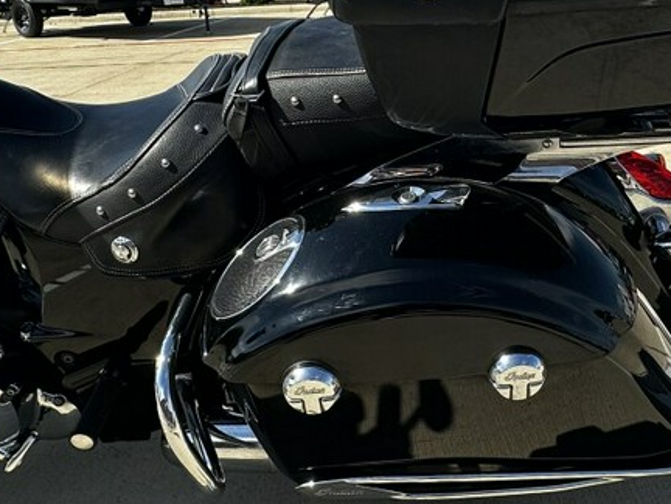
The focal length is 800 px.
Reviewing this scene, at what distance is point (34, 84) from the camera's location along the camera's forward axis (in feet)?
29.3

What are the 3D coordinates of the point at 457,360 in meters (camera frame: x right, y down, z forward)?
(0.22, 0.20, 1.47)

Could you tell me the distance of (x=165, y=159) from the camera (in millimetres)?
1701

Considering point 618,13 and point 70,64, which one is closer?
point 618,13

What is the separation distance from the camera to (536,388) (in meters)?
1.46

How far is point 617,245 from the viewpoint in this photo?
1828 millimetres

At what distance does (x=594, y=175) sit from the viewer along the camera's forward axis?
1.90m

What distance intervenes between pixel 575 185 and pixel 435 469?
0.72 meters

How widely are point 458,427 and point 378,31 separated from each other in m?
0.76

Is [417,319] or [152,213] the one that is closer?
[417,319]

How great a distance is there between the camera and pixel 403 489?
5.28 feet

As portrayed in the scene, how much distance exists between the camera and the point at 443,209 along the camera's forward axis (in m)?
1.48

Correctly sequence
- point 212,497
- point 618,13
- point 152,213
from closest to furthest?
1. point 618,13
2. point 152,213
3. point 212,497

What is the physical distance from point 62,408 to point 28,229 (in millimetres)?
424

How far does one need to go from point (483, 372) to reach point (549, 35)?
618 millimetres

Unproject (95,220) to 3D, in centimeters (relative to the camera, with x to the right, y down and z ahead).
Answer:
(-49, -7, 173)

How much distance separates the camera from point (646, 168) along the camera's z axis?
199 cm

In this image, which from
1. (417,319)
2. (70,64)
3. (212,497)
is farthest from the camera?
(70,64)

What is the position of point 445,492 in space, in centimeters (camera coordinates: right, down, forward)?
(22, 46, 160)

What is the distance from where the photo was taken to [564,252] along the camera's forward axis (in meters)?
1.46

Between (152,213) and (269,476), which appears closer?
(152,213)

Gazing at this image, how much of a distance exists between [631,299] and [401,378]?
462mm

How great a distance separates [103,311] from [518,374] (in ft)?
3.13
